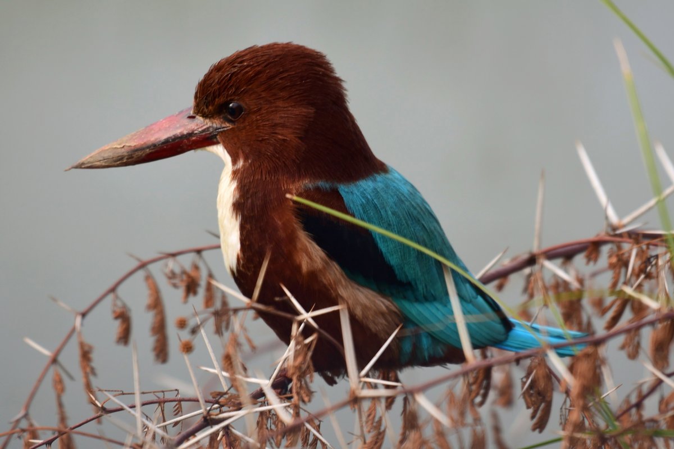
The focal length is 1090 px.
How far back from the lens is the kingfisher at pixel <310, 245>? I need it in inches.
roughly 17.6 inches
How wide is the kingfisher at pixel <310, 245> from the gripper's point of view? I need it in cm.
roughly 8.1 centimeters
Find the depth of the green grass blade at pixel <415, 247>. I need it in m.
roughly 0.386 meters
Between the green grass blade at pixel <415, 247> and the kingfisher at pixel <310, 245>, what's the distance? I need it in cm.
roughly 7.2 centimeters
